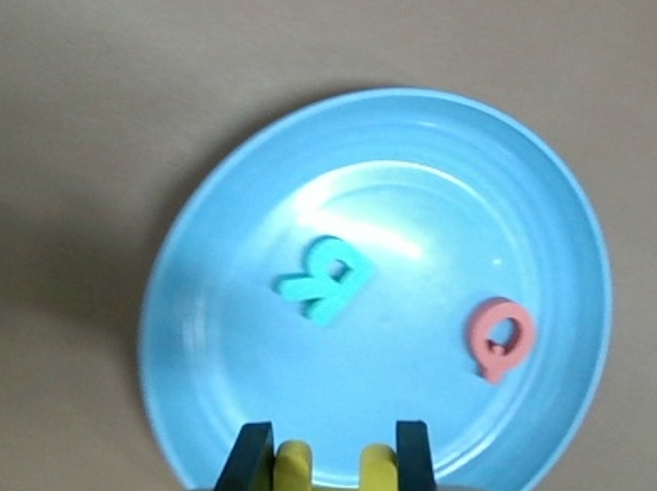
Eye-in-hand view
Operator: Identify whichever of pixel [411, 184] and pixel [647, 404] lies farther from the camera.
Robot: pixel [647, 404]
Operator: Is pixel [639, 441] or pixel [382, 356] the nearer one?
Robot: pixel [382, 356]
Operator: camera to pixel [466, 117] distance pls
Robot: about 254mm
